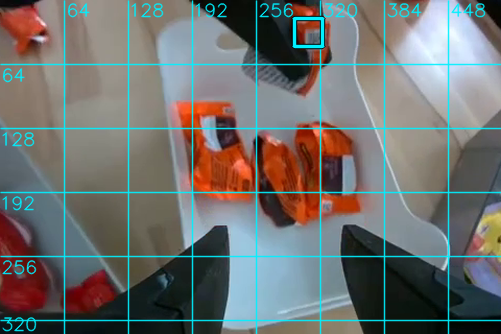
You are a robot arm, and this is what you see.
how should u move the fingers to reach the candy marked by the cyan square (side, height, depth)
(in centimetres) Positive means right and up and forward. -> [0.7, 6.5, 5.1]
